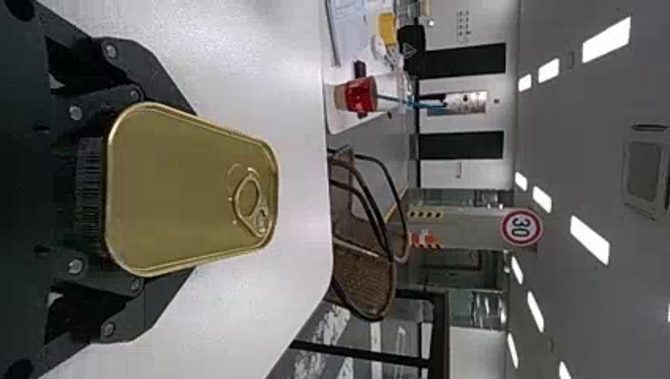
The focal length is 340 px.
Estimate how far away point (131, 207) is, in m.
0.107
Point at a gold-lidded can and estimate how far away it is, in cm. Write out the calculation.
Pixel: (190, 193)
Endpoints: (189, 267), (192, 115)
Apparent size = sqrt((192 - 189)**2 + (267 - 115)**2) = 152 px
Actual size ~ 5.7 cm
Depth = focal length * actual size / apparent size = 340 * 5.7 / 152 = 12.8 cm
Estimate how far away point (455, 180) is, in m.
9.378
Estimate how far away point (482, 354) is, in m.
8.460
